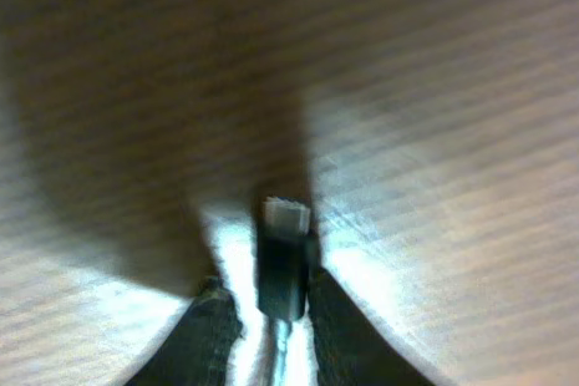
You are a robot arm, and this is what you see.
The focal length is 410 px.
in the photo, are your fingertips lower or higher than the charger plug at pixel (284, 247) lower
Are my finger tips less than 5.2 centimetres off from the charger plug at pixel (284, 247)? yes
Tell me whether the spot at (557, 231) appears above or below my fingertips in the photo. above
